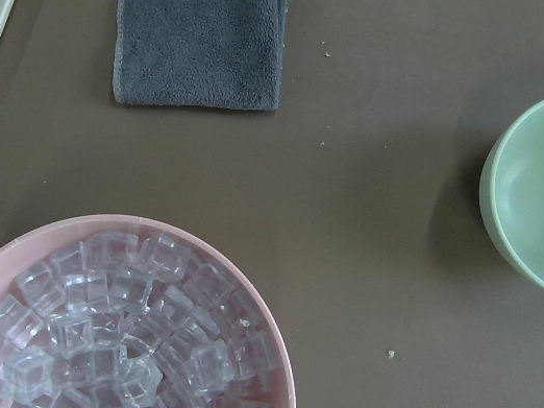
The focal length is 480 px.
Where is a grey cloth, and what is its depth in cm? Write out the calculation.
Position in the image: (202, 10)
Opposite edges: (118, 19), (284, 27)
Size in the image = sqrt((284 - 118)^2 + (27 - 19)^2) = 166 px
Real size: about 12.5 cm
Depth = focal length * real size / size in the image = 480 * 12.5 / 166 = 36.1 cm
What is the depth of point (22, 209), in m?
0.36
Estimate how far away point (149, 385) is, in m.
0.29
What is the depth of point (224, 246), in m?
0.35
